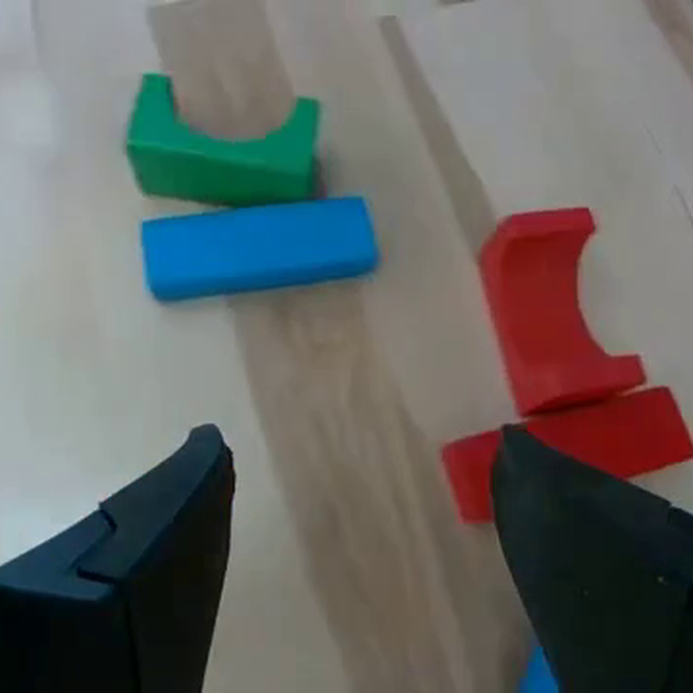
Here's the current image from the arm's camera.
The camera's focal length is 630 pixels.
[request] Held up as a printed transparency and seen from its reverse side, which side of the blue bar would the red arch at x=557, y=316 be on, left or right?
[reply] Left
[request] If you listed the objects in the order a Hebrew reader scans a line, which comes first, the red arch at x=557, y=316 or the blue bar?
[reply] The red arch
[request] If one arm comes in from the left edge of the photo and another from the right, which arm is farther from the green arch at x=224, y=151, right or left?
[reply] Right
